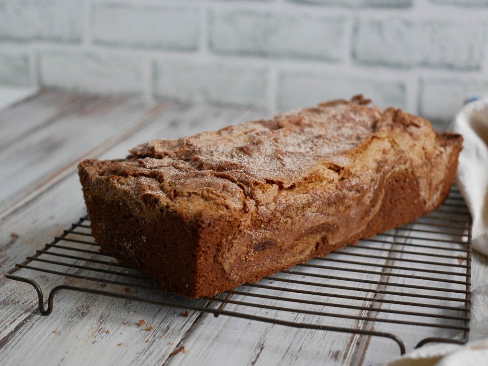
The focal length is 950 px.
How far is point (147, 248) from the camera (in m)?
0.569
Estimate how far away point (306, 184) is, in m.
0.593
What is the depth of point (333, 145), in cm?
64.3
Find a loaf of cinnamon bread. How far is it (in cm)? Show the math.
Location: (266, 192)
Endpoints: (93, 227), (459, 151)
Apparent size = √((459 - 93)² + (227 - 151)²) = 374 px
Real size ≈ 23.5 cm
Depth = focal length · real size / apparent size = 950 · 23.5 / 374 = 59.7 cm
